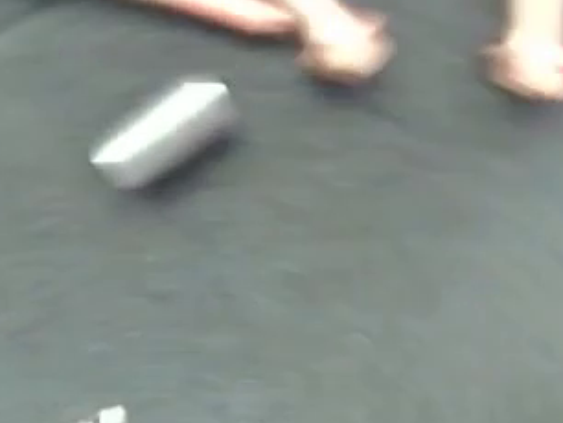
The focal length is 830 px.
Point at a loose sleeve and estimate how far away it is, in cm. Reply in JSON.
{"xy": [164, 133], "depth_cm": 22.6}
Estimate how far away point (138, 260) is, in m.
0.24
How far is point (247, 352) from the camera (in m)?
0.25
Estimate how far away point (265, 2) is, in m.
0.22
